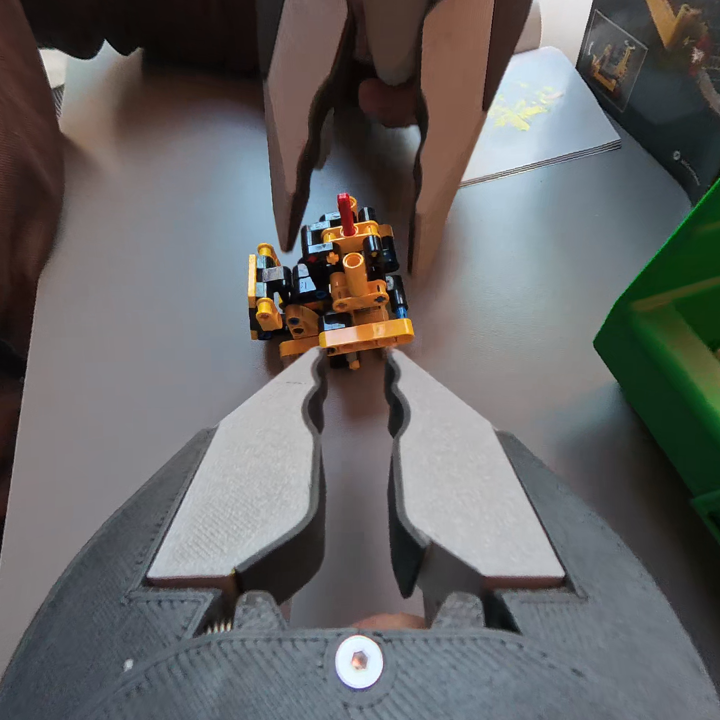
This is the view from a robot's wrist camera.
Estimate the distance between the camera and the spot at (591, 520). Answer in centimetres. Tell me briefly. I'd estimate 7.1 centimeters.
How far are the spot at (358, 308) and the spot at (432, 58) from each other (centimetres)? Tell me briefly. Roughly 9.5 centimeters in a straight line.
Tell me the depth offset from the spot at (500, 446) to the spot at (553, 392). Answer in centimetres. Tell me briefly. About 8.4 centimeters.
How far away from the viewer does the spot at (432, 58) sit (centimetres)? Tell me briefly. That's 15.7 centimeters.
